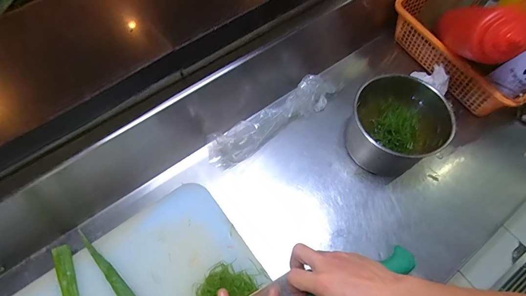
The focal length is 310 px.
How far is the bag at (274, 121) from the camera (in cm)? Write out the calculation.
Opposite edges: (209, 160), (332, 82)
Real span ~ 28.0 cm
Span in pixels = sqrt((332 - 209)**2 + (160 - 82)**2) = 146 px
Depth = focal length * real span / span in pixels = 310 * 28.0 / 146 = 59.5 cm
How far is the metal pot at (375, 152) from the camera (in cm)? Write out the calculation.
Opposite edges: (345, 127), (456, 127)
Real span ~ 18.8 cm
Span in pixels = 456 - 345 = 111 px
Depth = focal length * real span / span in pixels = 310 * 18.8 / 111 = 52.5 cm
